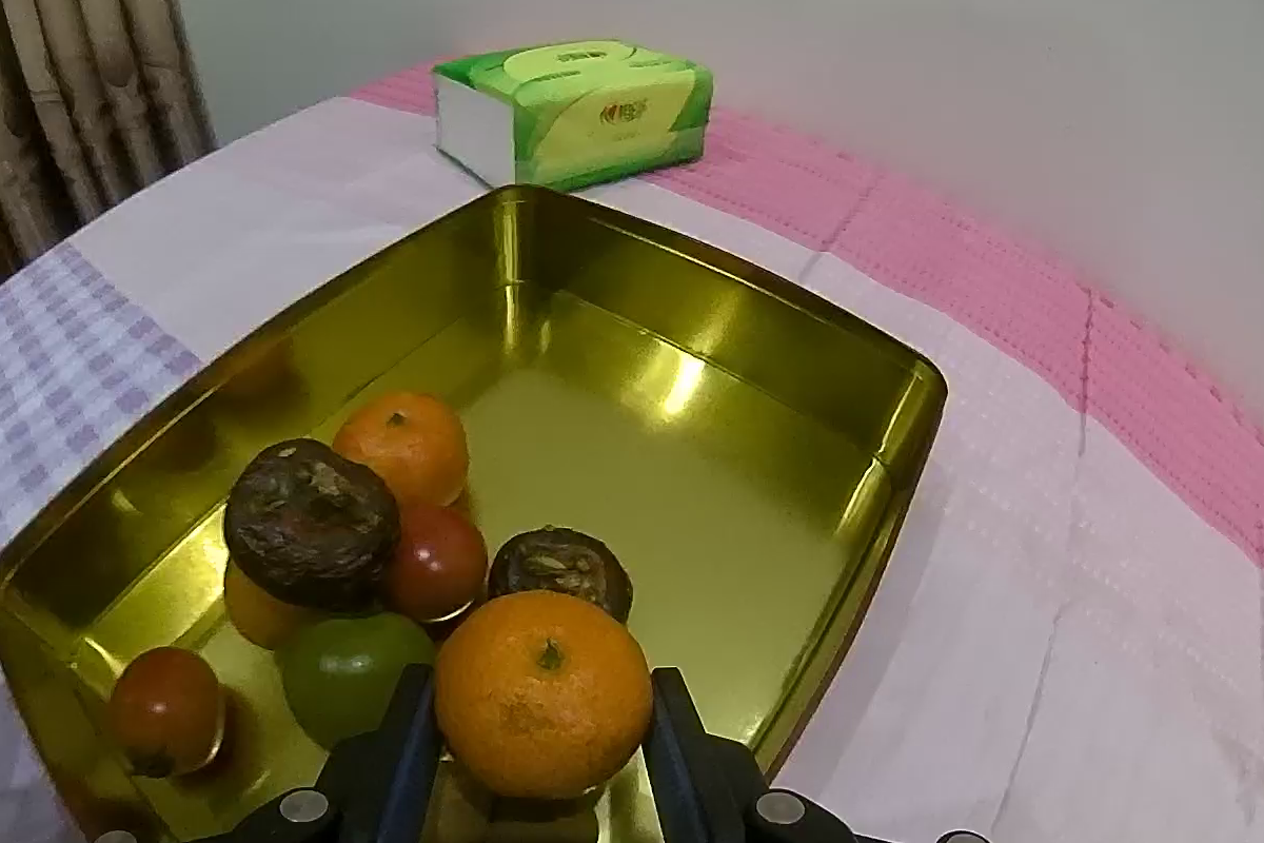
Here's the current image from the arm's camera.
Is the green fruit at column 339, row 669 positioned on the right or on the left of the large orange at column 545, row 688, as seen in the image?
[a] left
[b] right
[a] left

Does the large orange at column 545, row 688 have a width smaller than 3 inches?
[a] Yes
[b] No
[a] Yes

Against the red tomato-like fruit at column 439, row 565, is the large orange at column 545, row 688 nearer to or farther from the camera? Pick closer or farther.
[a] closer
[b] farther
[a] closer

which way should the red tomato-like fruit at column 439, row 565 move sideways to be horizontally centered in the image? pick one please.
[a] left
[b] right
[b] right

